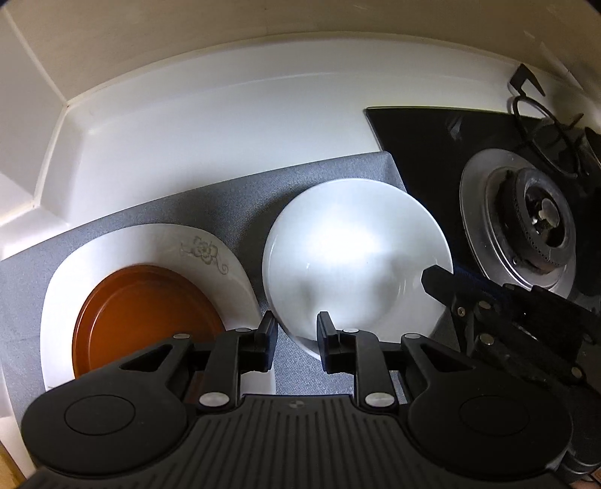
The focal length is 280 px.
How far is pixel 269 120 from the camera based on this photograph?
279 millimetres

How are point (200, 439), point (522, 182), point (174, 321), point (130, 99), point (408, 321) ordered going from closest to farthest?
point (200, 439), point (408, 321), point (174, 321), point (522, 182), point (130, 99)

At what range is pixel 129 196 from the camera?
0.818ft

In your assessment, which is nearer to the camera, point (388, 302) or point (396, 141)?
point (388, 302)

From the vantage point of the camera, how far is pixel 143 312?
199 mm

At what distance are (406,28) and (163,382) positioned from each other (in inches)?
16.20

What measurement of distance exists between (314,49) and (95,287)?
33.9cm

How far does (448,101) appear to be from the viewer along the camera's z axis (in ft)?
0.99

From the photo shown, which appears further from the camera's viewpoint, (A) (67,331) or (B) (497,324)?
(A) (67,331)

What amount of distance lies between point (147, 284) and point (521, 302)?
26.3cm

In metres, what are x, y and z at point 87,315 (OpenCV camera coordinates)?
(-0.180, 0.055, 0.188)

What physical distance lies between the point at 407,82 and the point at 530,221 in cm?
23.6

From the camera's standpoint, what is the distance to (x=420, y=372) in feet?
0.23

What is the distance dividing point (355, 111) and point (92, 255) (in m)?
0.30

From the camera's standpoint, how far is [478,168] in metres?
0.26

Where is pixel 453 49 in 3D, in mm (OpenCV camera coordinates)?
(221, -286, 275)

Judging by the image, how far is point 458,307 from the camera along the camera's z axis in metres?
0.13

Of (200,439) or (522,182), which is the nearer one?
(200,439)

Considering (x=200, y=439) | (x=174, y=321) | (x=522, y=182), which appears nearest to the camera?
(x=200, y=439)

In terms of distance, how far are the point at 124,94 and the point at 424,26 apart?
39.0 cm

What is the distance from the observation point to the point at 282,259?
0.15m

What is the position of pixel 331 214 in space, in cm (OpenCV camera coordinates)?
(1.9, -2.2, 16.1)

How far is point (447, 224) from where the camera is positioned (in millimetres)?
244
